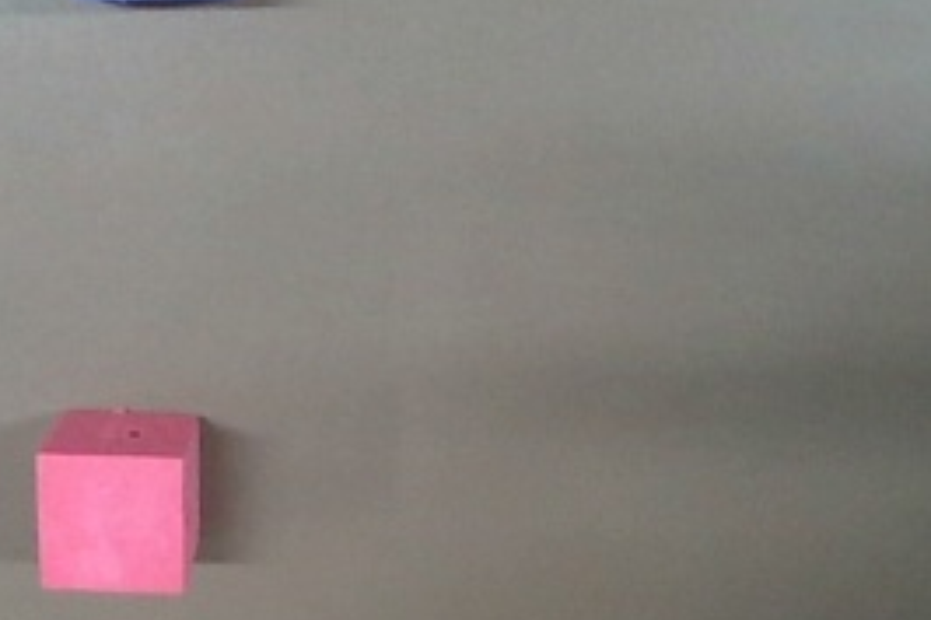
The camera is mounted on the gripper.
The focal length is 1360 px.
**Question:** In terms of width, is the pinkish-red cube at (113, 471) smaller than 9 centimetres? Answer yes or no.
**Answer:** Yes

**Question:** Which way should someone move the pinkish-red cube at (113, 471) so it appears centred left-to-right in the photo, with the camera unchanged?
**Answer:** right

